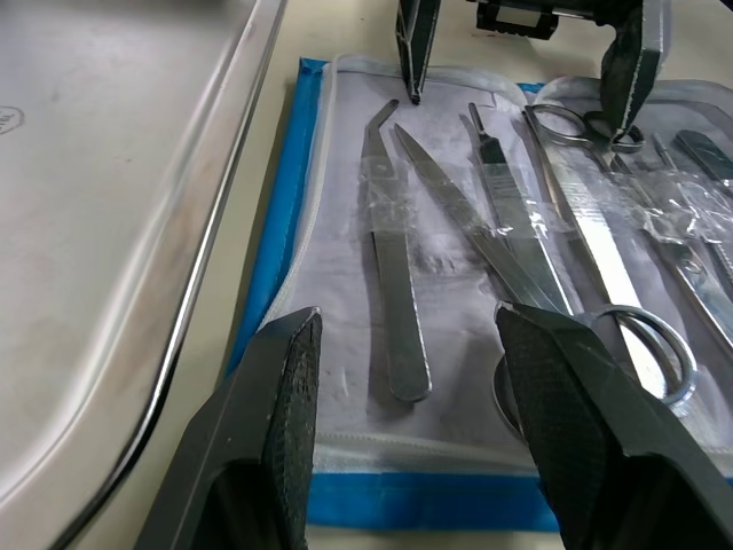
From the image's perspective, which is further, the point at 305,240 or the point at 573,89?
the point at 573,89

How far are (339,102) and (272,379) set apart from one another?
0.14m

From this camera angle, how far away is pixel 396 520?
0.09 meters

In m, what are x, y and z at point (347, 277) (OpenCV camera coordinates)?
(-0.005, 0.000, 0.123)

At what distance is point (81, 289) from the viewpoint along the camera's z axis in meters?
0.12

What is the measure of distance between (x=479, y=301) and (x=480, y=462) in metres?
0.04

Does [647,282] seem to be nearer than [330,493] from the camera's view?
No

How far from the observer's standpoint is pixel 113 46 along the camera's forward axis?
21.6cm

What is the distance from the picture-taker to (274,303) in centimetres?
11.5

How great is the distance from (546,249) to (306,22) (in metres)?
0.18

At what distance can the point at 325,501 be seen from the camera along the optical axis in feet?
0.29

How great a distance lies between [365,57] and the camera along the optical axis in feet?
0.64

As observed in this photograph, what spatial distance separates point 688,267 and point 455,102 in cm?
10.4

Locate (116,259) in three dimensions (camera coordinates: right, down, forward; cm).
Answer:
(-7.4, -0.5, 13.1)

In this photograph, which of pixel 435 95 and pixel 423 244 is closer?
pixel 423 244

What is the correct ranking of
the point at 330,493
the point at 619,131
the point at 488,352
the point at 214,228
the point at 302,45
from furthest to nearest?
the point at 302,45 > the point at 619,131 > the point at 214,228 > the point at 488,352 > the point at 330,493

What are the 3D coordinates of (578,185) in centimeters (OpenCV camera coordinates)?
(7.2, -3.1, 15.2)

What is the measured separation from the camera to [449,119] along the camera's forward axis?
0.571ft

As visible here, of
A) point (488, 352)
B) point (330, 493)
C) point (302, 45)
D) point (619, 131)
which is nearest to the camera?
point (330, 493)

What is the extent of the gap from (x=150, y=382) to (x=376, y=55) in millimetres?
179

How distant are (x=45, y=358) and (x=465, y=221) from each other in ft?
0.39

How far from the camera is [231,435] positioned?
0.06 metres

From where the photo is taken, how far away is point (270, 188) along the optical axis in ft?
0.49
